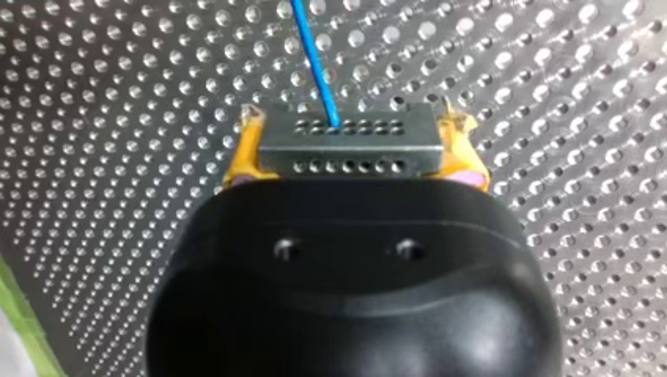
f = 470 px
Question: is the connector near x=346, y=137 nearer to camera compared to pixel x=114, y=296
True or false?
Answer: true

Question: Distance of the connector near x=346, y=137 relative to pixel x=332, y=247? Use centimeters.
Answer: 5.0 cm

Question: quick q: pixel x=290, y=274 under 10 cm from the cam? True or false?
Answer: true

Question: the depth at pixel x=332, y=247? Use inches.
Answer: 3.1 in

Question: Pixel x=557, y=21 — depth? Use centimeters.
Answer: 24.4 cm

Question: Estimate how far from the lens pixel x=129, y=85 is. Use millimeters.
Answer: 328 mm

